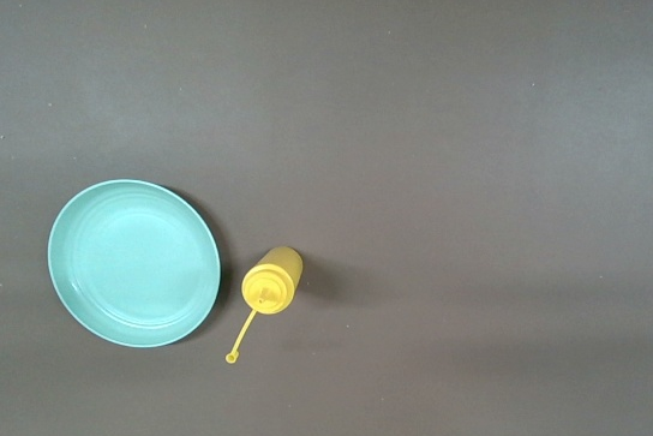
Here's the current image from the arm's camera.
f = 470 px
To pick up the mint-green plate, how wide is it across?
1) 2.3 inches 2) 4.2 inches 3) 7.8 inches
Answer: 3
